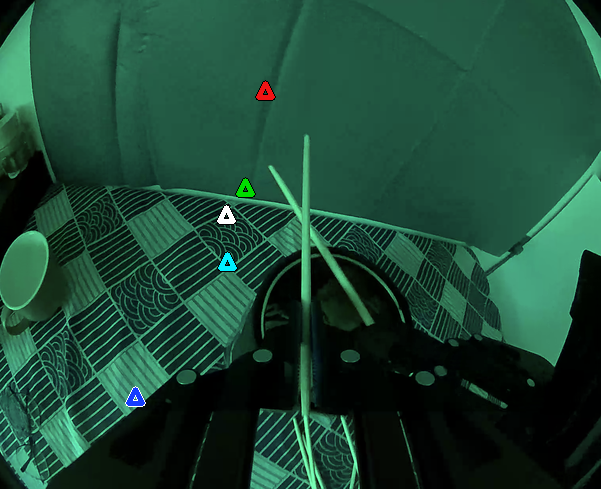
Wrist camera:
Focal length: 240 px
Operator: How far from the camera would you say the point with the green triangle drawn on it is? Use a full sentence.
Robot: The distance between the camera and the point with the green triangle drawn on it comes out to 353 millimetres.
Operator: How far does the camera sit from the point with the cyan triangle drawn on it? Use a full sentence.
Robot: The point with the cyan triangle drawn on it sits 308 millimetres from the camera.
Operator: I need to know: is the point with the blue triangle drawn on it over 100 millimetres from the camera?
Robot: Yes
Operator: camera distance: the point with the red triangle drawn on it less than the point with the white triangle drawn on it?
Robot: Yes
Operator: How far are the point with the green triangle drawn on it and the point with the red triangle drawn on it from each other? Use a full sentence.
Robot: distance from the point with the green triangle drawn on it to the point with the red triangle drawn on it is roughly 158 millimetres
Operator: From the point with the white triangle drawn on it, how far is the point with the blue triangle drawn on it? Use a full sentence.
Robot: Between the point with the white triangle drawn on it and the point with the blue triangle drawn on it, the distance is 277 millimetres.
